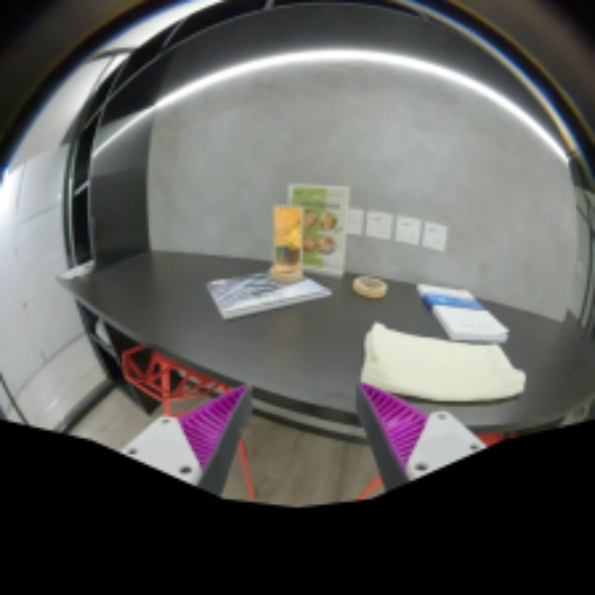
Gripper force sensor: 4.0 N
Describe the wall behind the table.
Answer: It is a plain grey wall with a mottled, concrete-like finish.
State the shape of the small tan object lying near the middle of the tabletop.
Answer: Round, like a ring
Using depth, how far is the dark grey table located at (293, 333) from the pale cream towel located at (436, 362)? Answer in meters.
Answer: 0.297
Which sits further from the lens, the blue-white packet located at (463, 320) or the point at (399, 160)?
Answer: point at (399, 160)
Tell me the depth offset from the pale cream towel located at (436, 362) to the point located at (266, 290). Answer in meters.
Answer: 0.271
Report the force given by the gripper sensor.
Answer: The gripper force sensor reads 4.0 N.
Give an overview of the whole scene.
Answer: A gripper with purple ridged fingers faces a dark table against a wall. On the table are a folded pale cloth, a patterned booklet, an orange upright item, a green and white sign, a small tan ring and a white stack with a blue band. Red chair frames are visible below, and a bright strip of light curves across the top.
